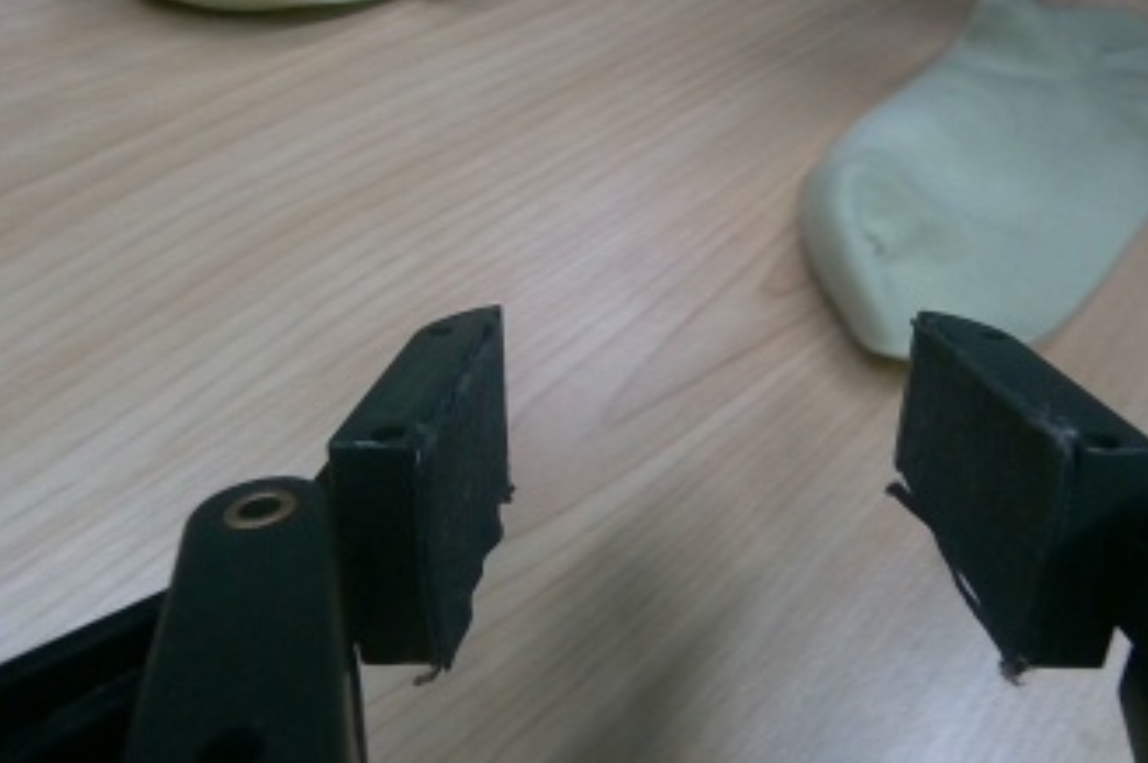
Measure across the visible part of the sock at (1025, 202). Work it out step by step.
Physical size: about 7.9 cm
Endpoints: (906, 84), (1102, 279)
Size in pixels = sqrt((1102 - 906)^2 + (279 - 84)^2) = 276 px
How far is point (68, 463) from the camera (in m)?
0.13
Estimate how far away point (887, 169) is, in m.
0.18
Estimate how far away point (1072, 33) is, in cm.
25.4
